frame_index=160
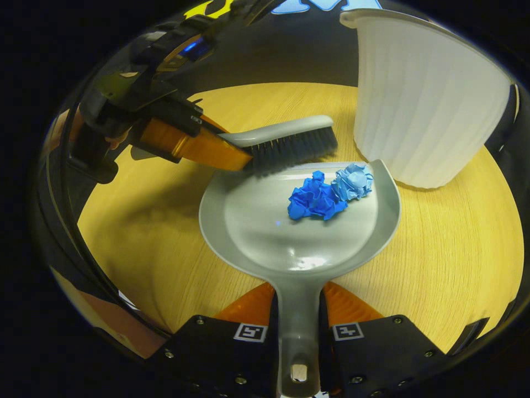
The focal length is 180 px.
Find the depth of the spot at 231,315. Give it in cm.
Approx. 8.7 cm.

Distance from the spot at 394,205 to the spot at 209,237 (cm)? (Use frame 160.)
Approx. 18.2 cm.

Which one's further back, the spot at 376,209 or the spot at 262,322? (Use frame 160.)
The spot at 376,209.

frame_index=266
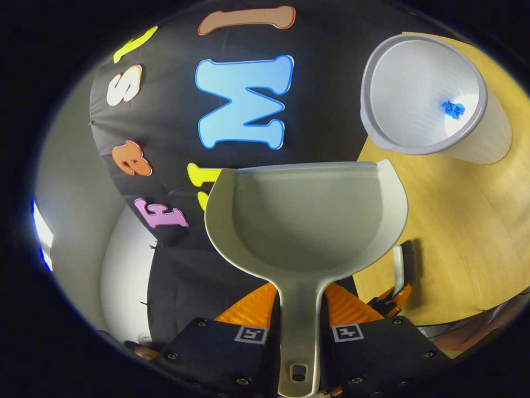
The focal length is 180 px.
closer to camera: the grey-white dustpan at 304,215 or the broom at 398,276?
The grey-white dustpan.

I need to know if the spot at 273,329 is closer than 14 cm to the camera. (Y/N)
Y.

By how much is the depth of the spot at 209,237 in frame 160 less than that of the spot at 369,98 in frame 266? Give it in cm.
11.4 cm.

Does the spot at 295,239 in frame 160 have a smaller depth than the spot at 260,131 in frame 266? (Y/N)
Y.

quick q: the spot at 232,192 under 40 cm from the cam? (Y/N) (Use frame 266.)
Y.

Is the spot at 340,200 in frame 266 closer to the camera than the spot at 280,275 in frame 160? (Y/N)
N.

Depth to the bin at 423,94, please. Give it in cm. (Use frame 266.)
Approx. 20.7 cm.

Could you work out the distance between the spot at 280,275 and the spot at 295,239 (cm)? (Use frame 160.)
Approx. 4.9 cm.

